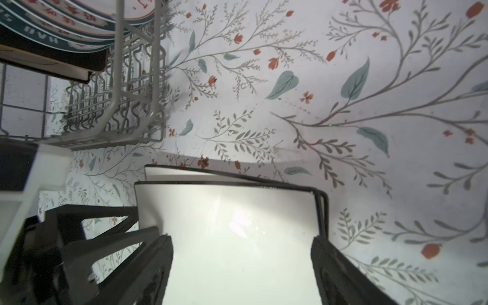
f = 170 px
**Question:** how far ahead of the gripper tips is the plate near x=68, y=24 along its axis
**Answer:** 19.1 cm.

**Question:** lateral/vertical alignment correction for the plate near x=68, y=24
**Answer:** Left 21.0 cm, up 12.0 cm.

